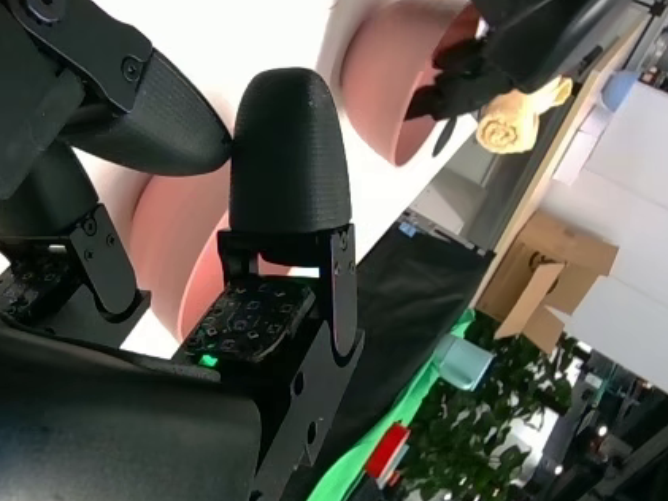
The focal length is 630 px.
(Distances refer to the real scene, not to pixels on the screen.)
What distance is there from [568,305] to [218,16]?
217.0cm

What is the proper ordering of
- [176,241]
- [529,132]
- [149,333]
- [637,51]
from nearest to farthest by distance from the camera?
1. [176,241]
2. [149,333]
3. [529,132]
4. [637,51]

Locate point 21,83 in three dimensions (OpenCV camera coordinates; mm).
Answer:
(-39, -21, 75)

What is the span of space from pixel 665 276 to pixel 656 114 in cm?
57.1

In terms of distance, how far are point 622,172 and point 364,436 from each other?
4.468ft

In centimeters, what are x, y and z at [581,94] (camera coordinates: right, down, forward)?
(62.2, -39.5, 163.8)

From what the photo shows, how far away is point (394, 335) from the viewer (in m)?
1.105

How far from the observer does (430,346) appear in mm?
1143

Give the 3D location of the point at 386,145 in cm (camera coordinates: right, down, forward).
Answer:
(3.4, -7.1, 42.8)

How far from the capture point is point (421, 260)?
3.707 feet

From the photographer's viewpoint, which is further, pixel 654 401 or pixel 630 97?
pixel 654 401

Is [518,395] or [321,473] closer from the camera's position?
[321,473]

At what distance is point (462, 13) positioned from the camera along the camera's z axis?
0.381 metres

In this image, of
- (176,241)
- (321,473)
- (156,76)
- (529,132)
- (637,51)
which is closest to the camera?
(156,76)

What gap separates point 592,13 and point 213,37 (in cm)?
18.2

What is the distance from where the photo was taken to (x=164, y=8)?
0.253 meters

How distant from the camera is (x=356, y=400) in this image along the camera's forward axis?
1118 mm

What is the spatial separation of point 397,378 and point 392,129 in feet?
2.576

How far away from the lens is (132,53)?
0.092 m

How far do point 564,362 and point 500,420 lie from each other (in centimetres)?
53.8

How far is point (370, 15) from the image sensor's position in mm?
424

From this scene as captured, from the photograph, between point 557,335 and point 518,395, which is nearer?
point 557,335

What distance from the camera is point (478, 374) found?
3.612ft
